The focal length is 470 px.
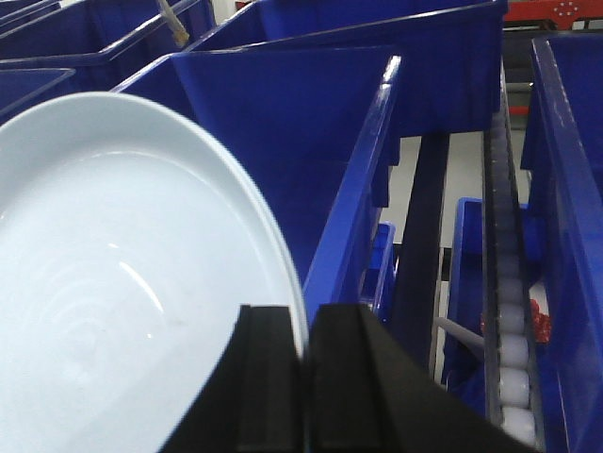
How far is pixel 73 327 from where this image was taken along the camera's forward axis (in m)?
0.17

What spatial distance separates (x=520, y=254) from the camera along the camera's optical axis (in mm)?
519

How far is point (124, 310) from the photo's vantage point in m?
0.16

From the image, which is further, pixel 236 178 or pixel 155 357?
pixel 155 357

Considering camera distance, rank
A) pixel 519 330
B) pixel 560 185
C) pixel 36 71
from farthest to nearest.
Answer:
1. pixel 36 71
2. pixel 519 330
3. pixel 560 185

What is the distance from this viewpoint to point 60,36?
3.625 ft

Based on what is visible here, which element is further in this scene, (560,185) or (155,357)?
(560,185)

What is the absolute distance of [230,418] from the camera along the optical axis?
7.5 cm

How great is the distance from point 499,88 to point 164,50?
2.032 feet

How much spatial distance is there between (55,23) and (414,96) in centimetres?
88.8

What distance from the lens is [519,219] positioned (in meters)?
0.56

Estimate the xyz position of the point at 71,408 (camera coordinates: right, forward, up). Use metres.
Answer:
(-0.077, 0.158, -0.066)

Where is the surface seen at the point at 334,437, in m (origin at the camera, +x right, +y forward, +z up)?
(0.005, 0.073, -0.035)

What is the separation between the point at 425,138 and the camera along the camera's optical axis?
70.2 centimetres

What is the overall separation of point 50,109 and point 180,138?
48 mm

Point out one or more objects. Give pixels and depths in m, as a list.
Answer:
- plate [114,284]: 0.167 m

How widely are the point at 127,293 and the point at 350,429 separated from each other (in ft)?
0.37

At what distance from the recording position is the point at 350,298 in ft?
1.18
